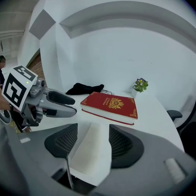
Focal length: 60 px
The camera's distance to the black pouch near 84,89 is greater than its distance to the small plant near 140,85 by one hundred twenty-seven millimetres.
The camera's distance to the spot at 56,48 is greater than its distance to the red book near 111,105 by forty-four millimetres.
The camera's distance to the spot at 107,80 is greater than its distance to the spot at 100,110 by two hundred fifty-five millimetres.
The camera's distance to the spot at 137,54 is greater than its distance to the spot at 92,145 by one hundred seventy-six millimetres.
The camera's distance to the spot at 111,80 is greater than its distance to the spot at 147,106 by one hundred seventy-nine millimetres.
